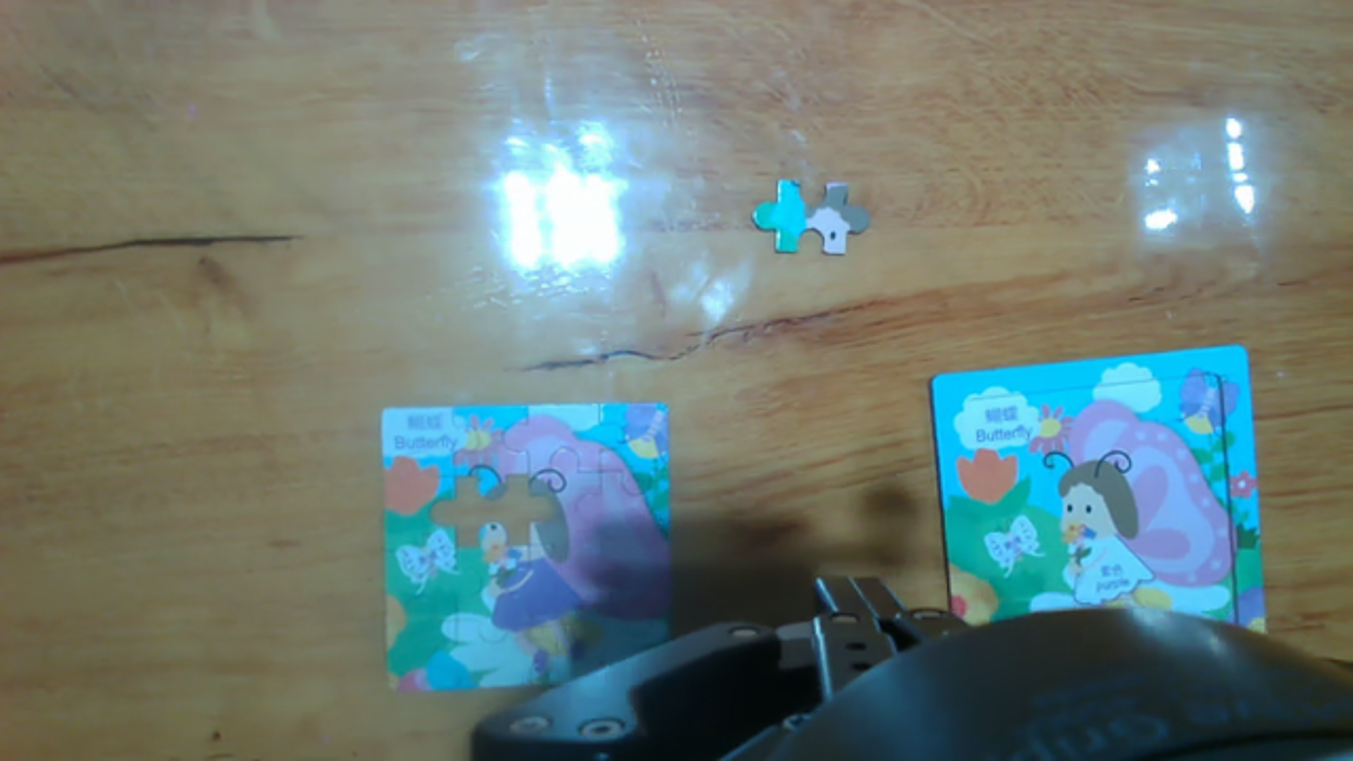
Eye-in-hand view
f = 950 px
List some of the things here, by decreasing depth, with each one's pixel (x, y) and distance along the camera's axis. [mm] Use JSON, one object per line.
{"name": "blue butterfly puzzle box", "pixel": [1110, 480], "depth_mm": 435}
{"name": "small jigsaw puzzle piece", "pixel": [836, 218], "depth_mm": 421}
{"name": "small jigsaw puzzle piece", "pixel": [787, 216], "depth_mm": 419}
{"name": "small jigsaw puzzle piece", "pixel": [645, 423], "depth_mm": 416}
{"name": "small jigsaw puzzle piece", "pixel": [580, 474], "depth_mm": 414}
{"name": "small jigsaw puzzle piece", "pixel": [580, 417], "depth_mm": 413}
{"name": "butterfly jigsaw puzzle", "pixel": [525, 544], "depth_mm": 411}
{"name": "small jigsaw puzzle piece", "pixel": [483, 430], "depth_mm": 407}

